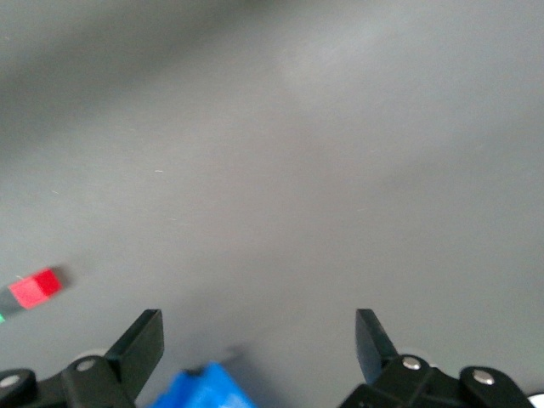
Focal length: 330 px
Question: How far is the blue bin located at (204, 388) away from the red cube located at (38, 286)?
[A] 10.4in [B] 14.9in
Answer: [A] 10.4in

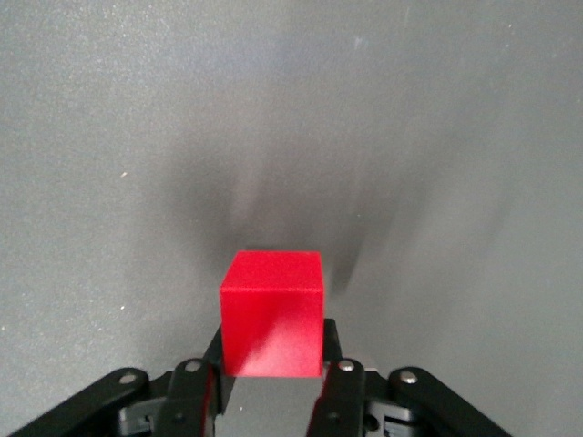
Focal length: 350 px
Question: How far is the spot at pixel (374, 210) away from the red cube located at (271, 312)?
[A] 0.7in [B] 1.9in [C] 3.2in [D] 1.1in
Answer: [C] 3.2in

